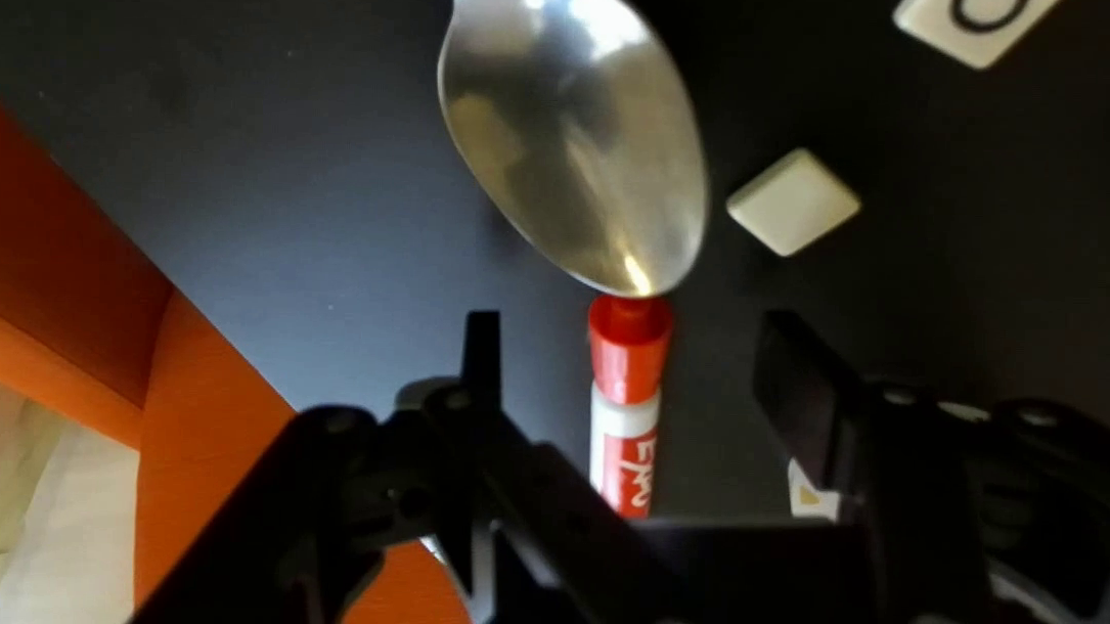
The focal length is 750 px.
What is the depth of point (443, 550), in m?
0.12
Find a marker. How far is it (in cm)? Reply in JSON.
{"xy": [626, 419], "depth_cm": 18.4}
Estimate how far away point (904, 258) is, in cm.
16.1
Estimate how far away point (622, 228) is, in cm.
13.9
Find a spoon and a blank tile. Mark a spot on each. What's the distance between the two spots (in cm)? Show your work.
Spoon: at (575, 132), depth ≈ 13.2 cm
Blank tile: at (795, 203), depth ≈ 14.9 cm
Difference across the image ≈ 4.7 cm
Depth difference = 14.9 − 13.2 = 1.7 cm
Total distance = √(difference across the image² + depth difference²) = √(4.7² + 1.7²) = 5.0 cm
